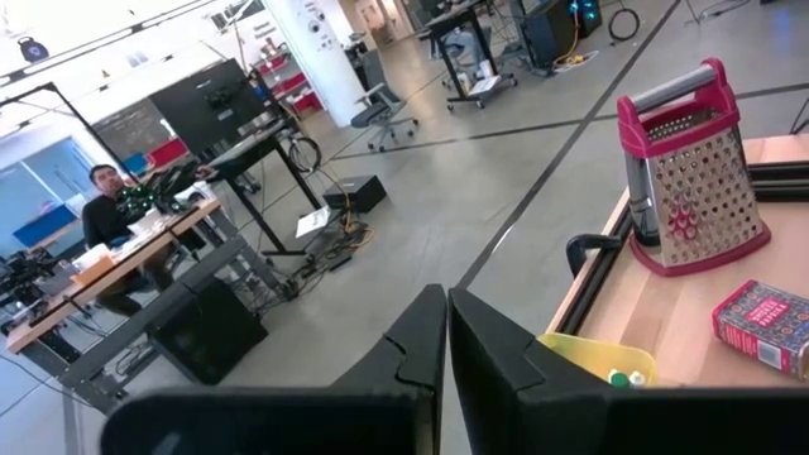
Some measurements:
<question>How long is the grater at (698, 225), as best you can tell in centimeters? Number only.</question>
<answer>24.1</answer>
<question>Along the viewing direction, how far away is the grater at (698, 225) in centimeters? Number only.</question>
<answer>51.1</answer>
